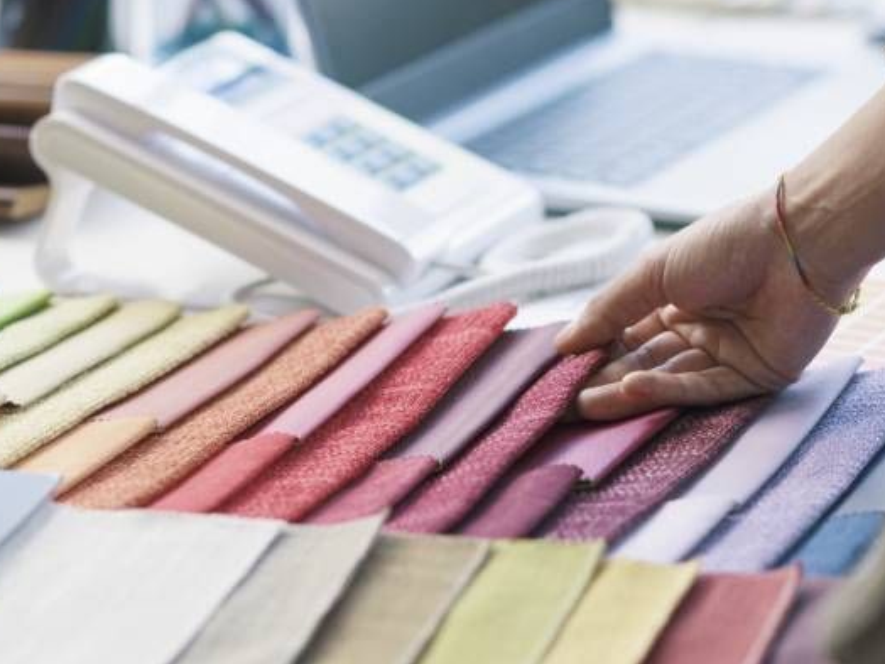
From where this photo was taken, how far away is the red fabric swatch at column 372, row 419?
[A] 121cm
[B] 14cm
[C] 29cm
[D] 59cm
[A] 121cm
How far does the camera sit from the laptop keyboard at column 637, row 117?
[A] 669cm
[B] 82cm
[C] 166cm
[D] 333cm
[C] 166cm
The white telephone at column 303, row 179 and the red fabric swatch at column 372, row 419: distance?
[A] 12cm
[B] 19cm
[B] 19cm
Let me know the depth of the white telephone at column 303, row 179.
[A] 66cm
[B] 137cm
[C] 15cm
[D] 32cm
[B] 137cm
